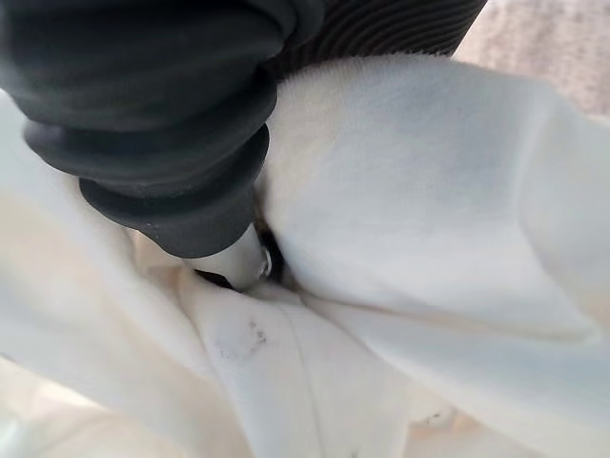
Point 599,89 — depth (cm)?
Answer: 41.8cm or so.
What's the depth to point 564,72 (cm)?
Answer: 45.4cm, roughly.
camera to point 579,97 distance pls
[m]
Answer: Estimated at 0.438m.
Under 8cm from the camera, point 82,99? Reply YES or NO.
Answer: YES
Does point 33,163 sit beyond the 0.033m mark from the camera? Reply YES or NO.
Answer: YES
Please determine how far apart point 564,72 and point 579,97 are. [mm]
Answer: Straight line: 51mm.
